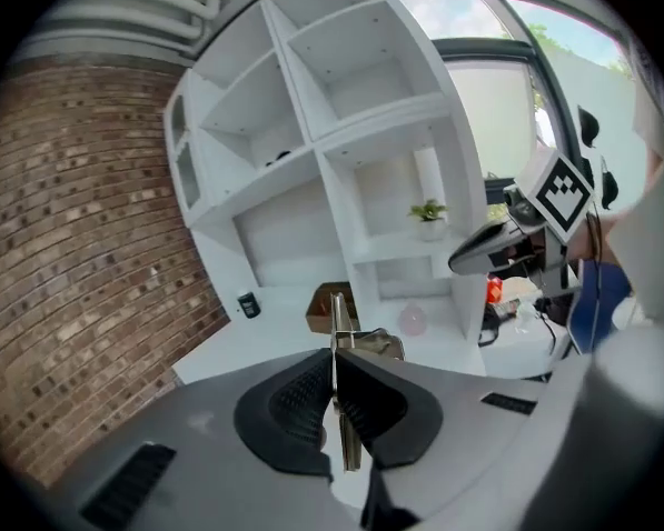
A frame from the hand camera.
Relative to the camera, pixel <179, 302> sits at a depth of 62.6 centimeters.
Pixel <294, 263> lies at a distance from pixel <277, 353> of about 45.9 centimeters.
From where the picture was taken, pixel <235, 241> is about 80.4 centimeters away.
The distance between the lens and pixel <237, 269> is 79.7 centimeters.
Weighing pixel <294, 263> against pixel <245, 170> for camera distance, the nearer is pixel <245, 170>.
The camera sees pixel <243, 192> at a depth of 44.9 centimeters.
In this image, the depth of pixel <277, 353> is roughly 48.0 centimeters.
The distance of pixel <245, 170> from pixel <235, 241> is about 37.4 centimeters.
